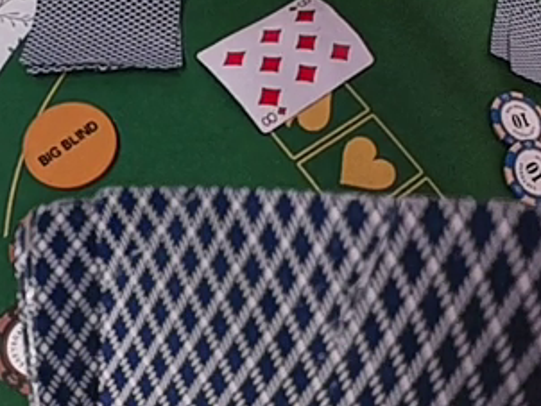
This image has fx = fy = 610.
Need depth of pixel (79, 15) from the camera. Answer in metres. 0.326
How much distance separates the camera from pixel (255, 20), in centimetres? 34.4
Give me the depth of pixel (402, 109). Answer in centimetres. 33.5
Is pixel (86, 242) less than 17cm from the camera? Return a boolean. true
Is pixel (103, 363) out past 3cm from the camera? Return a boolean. true
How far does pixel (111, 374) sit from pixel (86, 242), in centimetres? 1.6
